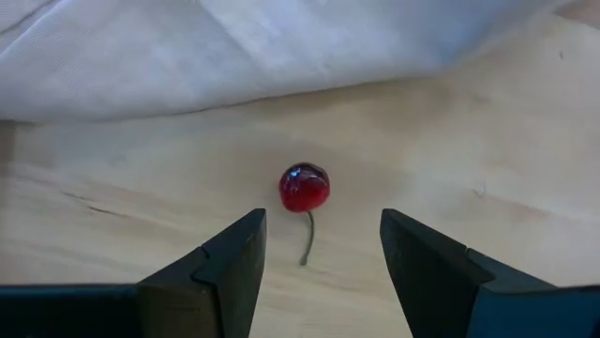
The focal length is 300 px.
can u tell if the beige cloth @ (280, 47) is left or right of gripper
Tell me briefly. Easy: left.
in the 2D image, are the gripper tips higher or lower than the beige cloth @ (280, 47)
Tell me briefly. In the 2D image, the gripper tips appear lower than the beige cloth @ (280, 47).
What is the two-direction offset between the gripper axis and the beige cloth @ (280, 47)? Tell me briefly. Move 1.9cm left and 6.1cm up.
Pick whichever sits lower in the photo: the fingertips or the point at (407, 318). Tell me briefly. The point at (407, 318) is lower in the photo.
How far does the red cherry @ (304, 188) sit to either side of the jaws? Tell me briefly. Approximately 0.9cm left.
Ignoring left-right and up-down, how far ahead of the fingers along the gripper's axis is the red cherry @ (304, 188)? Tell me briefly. 2.7cm along the approach axis.
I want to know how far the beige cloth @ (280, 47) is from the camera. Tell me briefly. Depth: 12.4cm.
